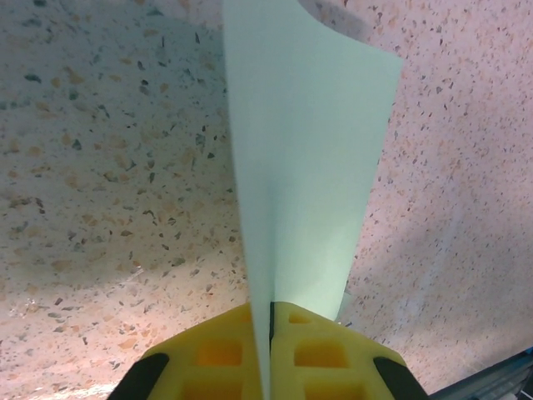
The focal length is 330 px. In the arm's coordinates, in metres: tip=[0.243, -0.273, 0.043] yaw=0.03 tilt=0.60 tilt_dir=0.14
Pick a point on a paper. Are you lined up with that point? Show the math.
Paper: pixel (311, 91)
Where the gripper would land if it went straight down: (219, 263)
Offset right in the picture ≈ 0.038 m
Offset up in the picture ≈ 0.058 m
Picture right, in the arm's axes = (cos(yaw), sin(yaw)) = (cos(0.03), sin(0.03)) = (1.000, 0.030)
Picture up, in the arm's axes = (-sin(yaw), cos(yaw)) = (-0.030, 1.000)
Move = offset right * picture right + offset up * picture up = 0.038 * (1.000, 0.030) + 0.058 * (-0.030, 1.000) = (0.036, 0.059) m
Target = tip + move = (0.243, -0.273) + (0.036, 0.059) = (0.279, -0.214) m
Length of the move = sqrt(0.036^2 + 0.059^2) = 0.069 m
Lined up (within 0.02 m)? 0.069 >= 0.02, so no
